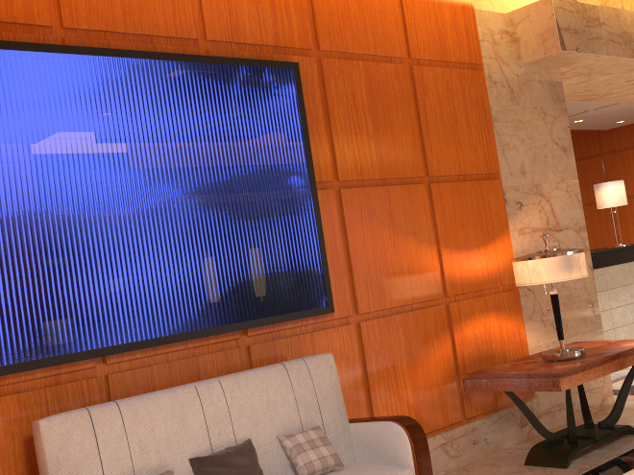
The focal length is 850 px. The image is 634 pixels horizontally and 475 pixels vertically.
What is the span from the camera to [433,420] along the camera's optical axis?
5.31 metres

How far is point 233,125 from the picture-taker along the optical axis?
456 cm

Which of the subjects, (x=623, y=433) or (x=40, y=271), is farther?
(x=623, y=433)

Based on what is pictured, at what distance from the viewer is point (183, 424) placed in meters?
3.89

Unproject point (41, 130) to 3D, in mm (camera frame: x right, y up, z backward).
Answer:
(-1235, 481, -3882)

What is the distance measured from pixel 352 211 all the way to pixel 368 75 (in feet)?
2.97

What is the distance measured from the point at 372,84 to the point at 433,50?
70 centimetres

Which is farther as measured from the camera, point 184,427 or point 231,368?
point 231,368

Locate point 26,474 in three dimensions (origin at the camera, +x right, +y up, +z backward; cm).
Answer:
(-123, -101, -371)

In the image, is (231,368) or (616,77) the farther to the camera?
(616,77)

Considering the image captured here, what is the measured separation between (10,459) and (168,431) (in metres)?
0.66

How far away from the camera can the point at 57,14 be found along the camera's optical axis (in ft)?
13.4

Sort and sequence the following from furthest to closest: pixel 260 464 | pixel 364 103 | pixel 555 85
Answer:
pixel 555 85 > pixel 364 103 > pixel 260 464

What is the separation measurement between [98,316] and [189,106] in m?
1.18

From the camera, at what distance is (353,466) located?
421cm

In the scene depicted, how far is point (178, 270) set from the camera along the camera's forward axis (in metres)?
4.24

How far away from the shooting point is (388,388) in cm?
510

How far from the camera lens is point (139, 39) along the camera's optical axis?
14.2 ft

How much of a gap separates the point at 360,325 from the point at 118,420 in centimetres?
174

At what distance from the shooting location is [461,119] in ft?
19.2

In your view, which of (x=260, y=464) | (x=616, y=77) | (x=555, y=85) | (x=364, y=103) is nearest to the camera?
(x=260, y=464)

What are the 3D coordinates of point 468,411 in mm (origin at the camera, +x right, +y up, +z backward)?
(985, -1131, -5527)

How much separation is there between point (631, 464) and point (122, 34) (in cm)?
369
